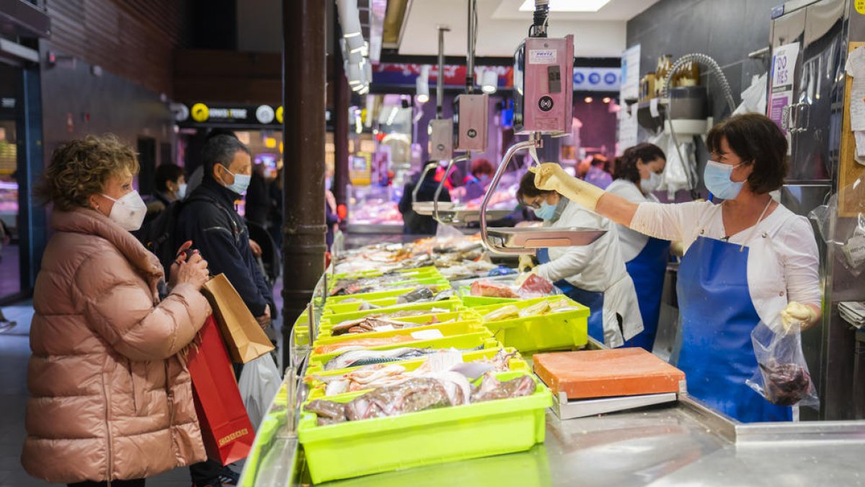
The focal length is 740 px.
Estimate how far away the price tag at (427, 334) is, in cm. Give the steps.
Edge pixels: (411, 336), (442, 333)
Physical span ≈ 10.6 cm
Span in the image = √((442 - 411)² + (336 - 333)²) = 31 px
Distance = focal length × physical span / span in the image = 740 × 10.6 / 31 = 253.0 cm
